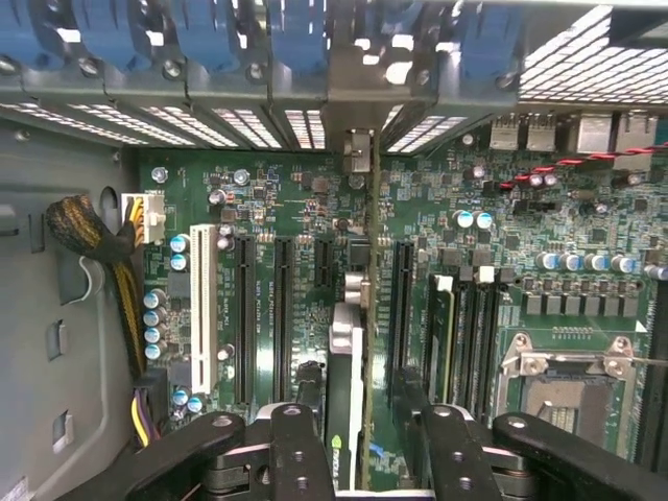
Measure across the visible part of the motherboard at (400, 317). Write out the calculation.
Physical span ~ 27.1 cm
Endpoints: (145, 322), (653, 313)
Apparent span = sqrt((653 - 145)**2 + (322 - 313)**2) = 508 px
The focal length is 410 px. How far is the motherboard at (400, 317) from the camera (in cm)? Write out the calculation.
Distance = focal length * physical span / apparent span = 410 * 27.1 / 508 = 21.9 cm
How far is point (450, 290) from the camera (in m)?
0.197
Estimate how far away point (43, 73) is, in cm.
9.8
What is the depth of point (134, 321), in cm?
20.8
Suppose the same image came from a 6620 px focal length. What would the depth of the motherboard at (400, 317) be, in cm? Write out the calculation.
Distance = focal length * physical span / apparent span = 6620 * 27.1 / 508 = 353.2 cm
